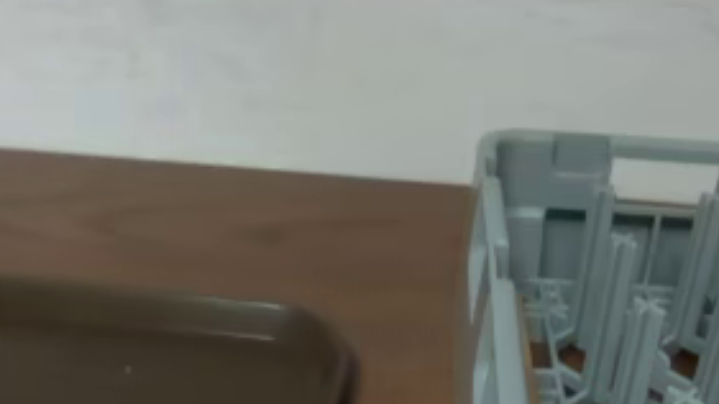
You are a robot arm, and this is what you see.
The spot at pixel column 658, row 106 has a depth from the camera of 22.8 inches.
The spot at pixel column 254, row 1 lies at roughly 23.5 inches from the camera.
The depth of the spot at pixel column 689, row 216 is 17.5 inches.
The photo places the spot at pixel column 643, row 305 at a depth of 11.6 inches.
From the lens, the spot at pixel column 362, row 195 is about 23.8 inches away.
From the lens, the spot at pixel column 441, row 351 is about 16.7 inches away.
The photo places the spot at pixel column 328, row 366 at a depth of 15.8 inches.
